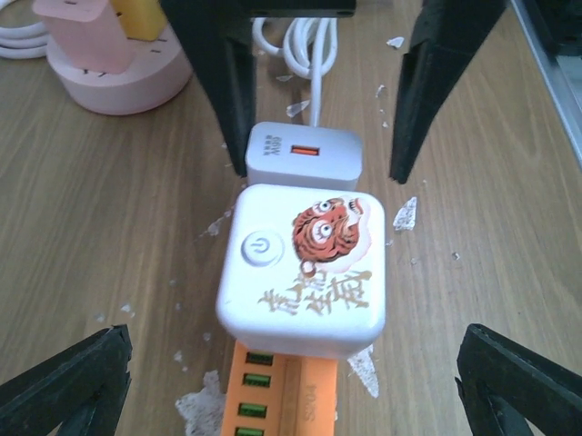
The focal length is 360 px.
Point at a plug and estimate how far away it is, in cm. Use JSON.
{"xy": [289, 154], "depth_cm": 15.3}
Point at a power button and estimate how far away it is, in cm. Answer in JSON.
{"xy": [261, 245], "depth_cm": 12.4}
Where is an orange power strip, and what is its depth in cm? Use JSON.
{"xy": [279, 394], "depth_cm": 15.8}
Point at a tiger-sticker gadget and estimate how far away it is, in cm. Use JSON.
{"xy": [332, 240], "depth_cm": 12.6}
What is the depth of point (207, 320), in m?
0.203
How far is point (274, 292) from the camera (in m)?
0.118
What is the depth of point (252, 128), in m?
0.166
